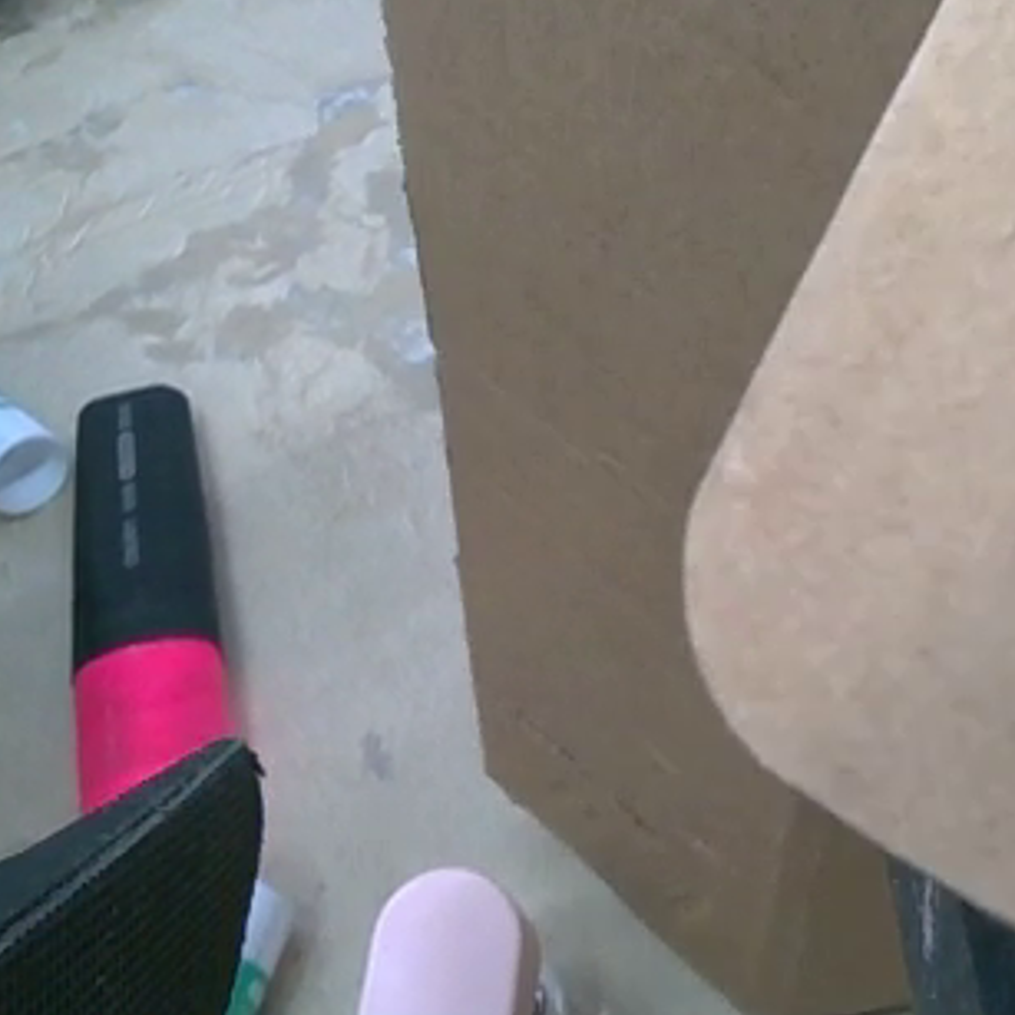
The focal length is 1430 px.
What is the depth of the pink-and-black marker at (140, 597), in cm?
27.2
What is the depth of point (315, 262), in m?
0.352
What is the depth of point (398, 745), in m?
0.265
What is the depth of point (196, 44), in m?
0.415
